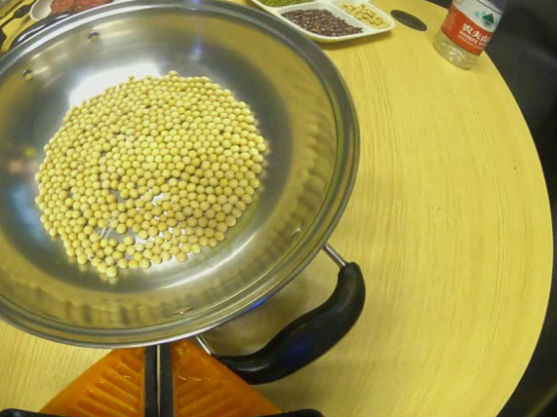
the spot at [371, 87] distance from lens (mm) = 277
depth of the spot at [289, 170] (mm) = 182
the spot at [37, 93] depth from viewpoint (mm) = 170
the spot at [339, 205] or the spot at [329, 153] in front = spot at [339, 205]
